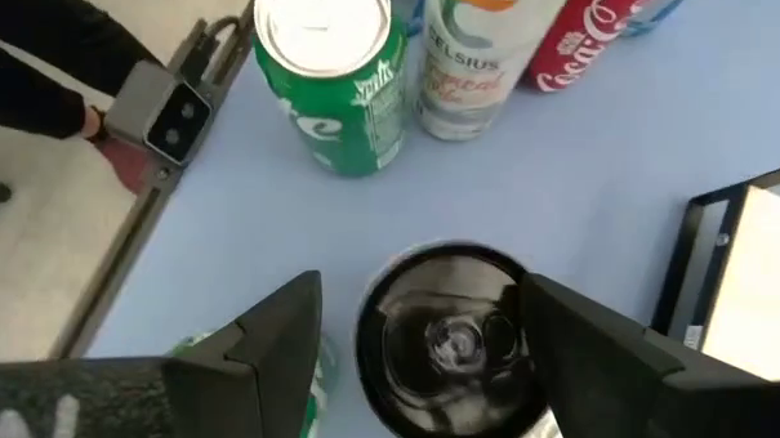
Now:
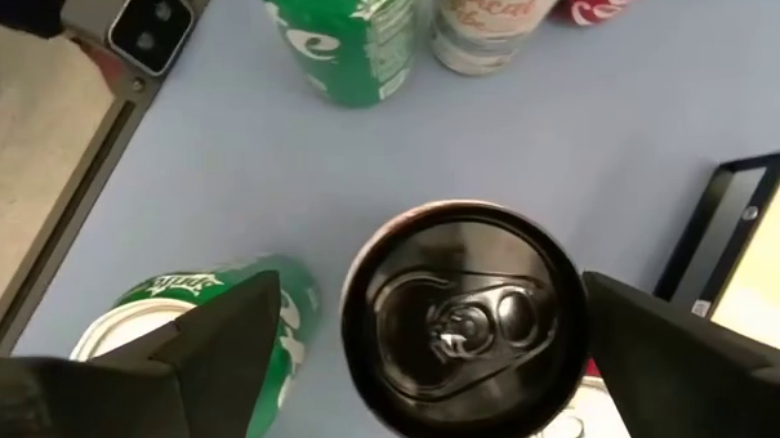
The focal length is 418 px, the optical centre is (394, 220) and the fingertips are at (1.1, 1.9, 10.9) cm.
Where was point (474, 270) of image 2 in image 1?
[462, 296]
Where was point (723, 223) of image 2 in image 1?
[702, 251]
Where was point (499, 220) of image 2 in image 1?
[481, 255]
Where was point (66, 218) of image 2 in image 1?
[105, 286]
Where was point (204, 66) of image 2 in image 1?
[222, 153]
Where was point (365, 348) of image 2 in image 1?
[374, 365]
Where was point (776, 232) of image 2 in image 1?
[748, 255]
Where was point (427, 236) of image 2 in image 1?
[423, 269]
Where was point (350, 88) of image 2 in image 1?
[351, 160]
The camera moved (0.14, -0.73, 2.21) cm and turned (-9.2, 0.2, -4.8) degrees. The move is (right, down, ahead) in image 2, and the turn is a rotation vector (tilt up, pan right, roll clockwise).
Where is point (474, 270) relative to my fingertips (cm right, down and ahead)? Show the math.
Same point in image 1: (462, 296)
Lens distortion: small
Corrected for the turn = (462, 296) rotated by (9.2, -0.2, 4.8) degrees = (456, 233)
Disparity in y = 233 − 270 = -37 px
Pixels from centre = 233 − 220 = 13 px
Depth = (focal length × move down − pixels from centre × move ahead) ÷ disparity = (418 × (-0.73) − 13 × 2.21) ÷ (-37) = (-305.14 − 28.73) ÷ (-37) = -333.87 ÷ (-37) = 9.0 cm
Right of the camera = (x − centre x) × depth ÷ focal length = (474 − 394) × 9.0 ÷ 418 = 1.7 cm
Down from the camera = (y − centre y) × depth ÷ focal length = (270 − 220) × 9.0 ÷ 418 = 1.1 cm
From the fingertips = (right, down, depth) − fingertips = (1.7, 1.1, 9.0) − (1.1, 1.9, 10.9) = (0.6, -0.8, -1.9) cm
Between the fingers? maybe
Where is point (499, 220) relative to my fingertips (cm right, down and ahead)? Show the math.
Same point in image 1: (481, 255)
Lens distortion: small
Corrected for the turn = (481, 255) rotated by (9.2, -0.2, 4.8) degrees = (479, 195)
Disparity in y = 195 − 220 = -25 px
Pixels from centre = 195 − 220 = -25 px
Depth = (focal length × move down − pixels from centre × move ahead) ÷ disparity = (418 × (-0.73) − (-25) × 2.21) ÷ (-25) = (-305.14 − (-55.25)) ÷ (-25) = -249.89 ÷ (-25) = 10.0 cm
Right of the camera = (x − centre x) × depth ÷ focal length = (499 − 394) × 10.0 ÷ 418 = 2.5 cm
Down from the camera = (y − centre y) × depth ÷ focal length = (220 − 220) × 10.0 ÷ 418 = 0.0 cm
From the fingertips = (right, down, depth) − fingertips = (2.5, 0.0, 10.0) − (1.1, 1.9, 10.9) = (1.4, -1.9, -0.9) cm
Between the fingers? no
